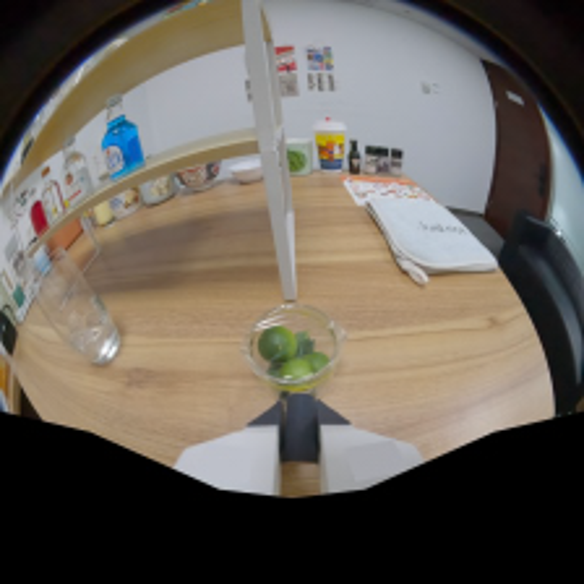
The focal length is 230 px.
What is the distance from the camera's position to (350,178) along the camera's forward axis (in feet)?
1.657

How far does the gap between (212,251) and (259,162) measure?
37.1 centimetres

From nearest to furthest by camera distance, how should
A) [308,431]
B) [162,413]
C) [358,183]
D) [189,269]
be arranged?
[308,431], [162,413], [189,269], [358,183]

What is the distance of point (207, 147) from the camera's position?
0.133m

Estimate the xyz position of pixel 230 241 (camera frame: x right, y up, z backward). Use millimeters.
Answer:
(-94, 80, -333)

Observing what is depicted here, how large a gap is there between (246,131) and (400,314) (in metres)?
0.257

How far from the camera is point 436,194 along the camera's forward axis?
71.83 inches

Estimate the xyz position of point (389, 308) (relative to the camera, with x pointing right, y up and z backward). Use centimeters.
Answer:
(10.0, -1.6, -21.9)

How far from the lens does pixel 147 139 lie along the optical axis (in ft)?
4.339

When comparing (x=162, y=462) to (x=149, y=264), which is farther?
(x=149, y=264)

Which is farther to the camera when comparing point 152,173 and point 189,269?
point 189,269

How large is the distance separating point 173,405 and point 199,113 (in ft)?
6.838

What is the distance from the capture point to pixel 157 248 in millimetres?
349

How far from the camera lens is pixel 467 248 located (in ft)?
0.832

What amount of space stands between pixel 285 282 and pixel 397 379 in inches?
5.26

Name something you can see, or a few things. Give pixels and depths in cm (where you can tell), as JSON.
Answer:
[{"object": "wooden table", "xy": [431, 353], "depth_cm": 17.7}, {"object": "shelf", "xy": [157, 170], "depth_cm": 13.1}, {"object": "dark chair", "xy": [548, 288]}, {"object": "small clear glass bowl", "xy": [298, 350]}, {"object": "empty tall glass", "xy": [79, 316]}, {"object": "blue bottle", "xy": [121, 144]}]

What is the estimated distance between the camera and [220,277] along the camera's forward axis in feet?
0.902

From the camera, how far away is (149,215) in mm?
488
